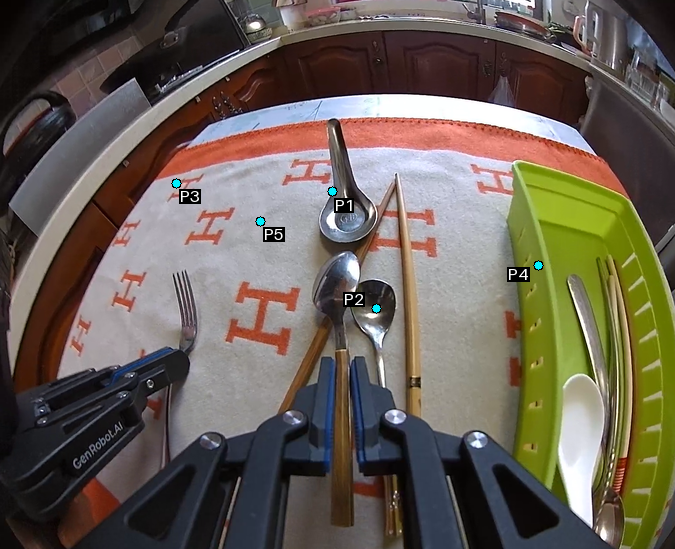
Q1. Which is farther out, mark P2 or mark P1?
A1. mark P1

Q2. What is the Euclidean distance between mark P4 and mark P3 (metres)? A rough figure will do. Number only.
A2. 0.40

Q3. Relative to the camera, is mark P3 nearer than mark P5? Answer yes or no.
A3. no

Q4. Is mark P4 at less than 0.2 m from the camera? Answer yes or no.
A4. yes

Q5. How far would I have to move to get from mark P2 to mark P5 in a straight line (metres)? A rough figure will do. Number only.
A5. 0.13

